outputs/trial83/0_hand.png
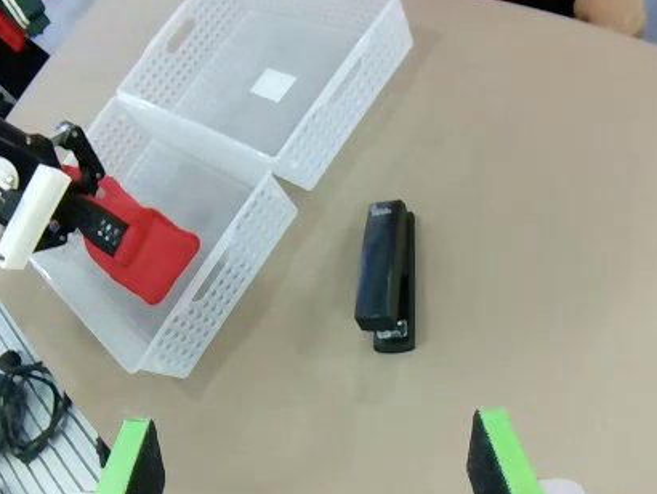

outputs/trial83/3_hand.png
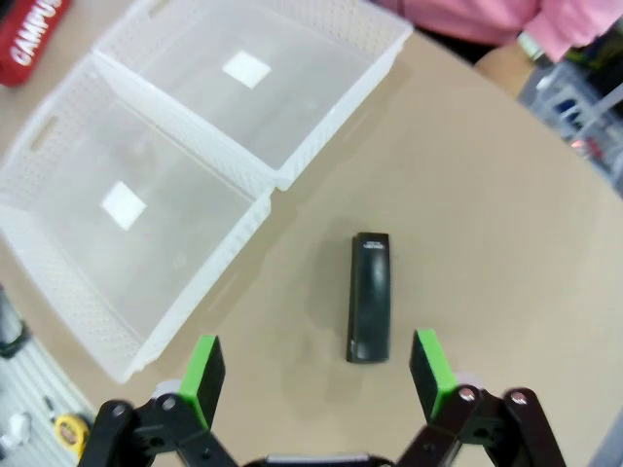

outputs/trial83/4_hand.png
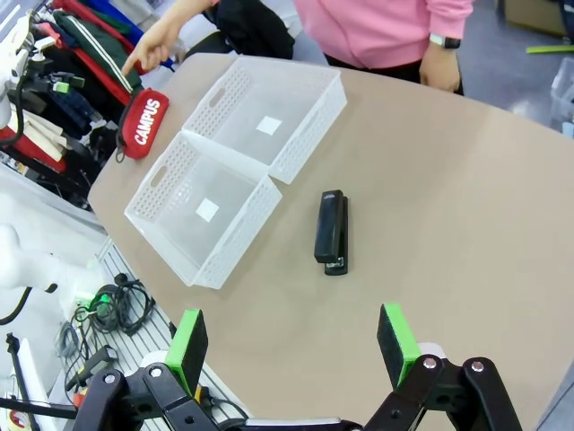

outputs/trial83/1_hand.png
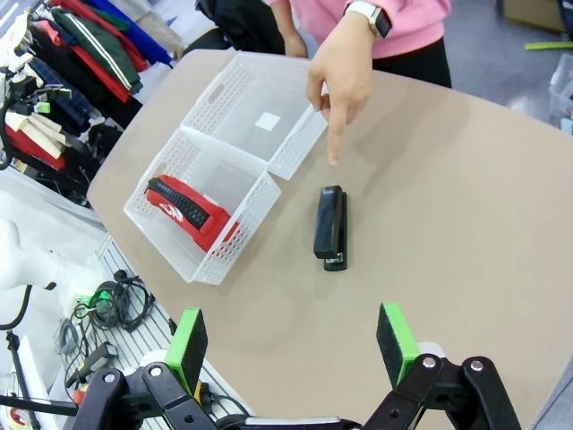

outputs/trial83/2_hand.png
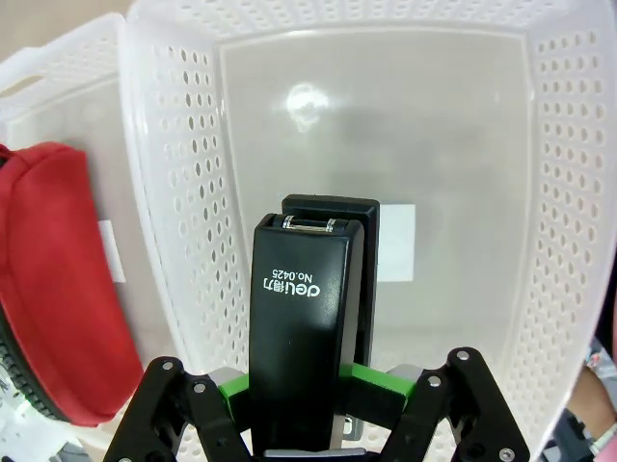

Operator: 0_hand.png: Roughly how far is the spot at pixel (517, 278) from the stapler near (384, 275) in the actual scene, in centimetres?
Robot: It's about 10.5 centimeters.
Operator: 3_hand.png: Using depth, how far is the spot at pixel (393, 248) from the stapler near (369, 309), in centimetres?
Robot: Just about 8.3 centimeters.
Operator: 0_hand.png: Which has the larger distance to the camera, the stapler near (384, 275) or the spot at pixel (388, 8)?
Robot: Looks like the spot at pixel (388, 8).
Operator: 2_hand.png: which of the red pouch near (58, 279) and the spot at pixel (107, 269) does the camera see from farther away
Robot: It's the spot at pixel (107, 269).
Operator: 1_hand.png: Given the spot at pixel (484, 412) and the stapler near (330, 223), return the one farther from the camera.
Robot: Probably the stapler near (330, 223).
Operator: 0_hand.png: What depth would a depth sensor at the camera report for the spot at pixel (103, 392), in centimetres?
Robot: Approximately 56.4 centimeters.
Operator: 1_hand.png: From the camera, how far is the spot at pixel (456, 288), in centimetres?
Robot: That's 36.5 centimeters.
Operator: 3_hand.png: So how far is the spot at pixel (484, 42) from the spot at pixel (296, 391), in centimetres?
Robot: Around 55.5 centimeters.
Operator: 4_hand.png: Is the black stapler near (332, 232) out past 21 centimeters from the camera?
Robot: Yep
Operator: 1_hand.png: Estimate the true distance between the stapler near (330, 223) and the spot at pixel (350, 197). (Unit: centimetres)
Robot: Around 8.0 centimeters, point to point.
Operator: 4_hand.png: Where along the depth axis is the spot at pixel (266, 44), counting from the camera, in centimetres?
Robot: It's roughly 189.6 centimeters from the lens.
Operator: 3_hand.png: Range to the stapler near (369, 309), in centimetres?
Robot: Its depth is about 27.6 centimeters.
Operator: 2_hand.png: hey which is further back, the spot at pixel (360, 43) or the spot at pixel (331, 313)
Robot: The spot at pixel (360, 43) is further.
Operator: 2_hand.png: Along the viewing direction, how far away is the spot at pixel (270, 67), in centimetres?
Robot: 18.1 centimeters.
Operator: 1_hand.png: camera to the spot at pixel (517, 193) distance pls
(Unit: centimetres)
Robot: 36.5 centimeters, roughly.
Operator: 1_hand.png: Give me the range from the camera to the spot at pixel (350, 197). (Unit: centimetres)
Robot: 48.5 centimeters from the camera.
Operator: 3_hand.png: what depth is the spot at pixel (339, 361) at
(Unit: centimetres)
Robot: Roughly 31.7 centimeters.
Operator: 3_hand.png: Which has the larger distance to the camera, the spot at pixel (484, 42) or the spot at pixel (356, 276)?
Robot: The spot at pixel (484, 42) is further away.
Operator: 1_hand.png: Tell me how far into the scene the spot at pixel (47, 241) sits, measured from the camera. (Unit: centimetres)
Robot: It's roughly 155.9 centimeters from the lens.
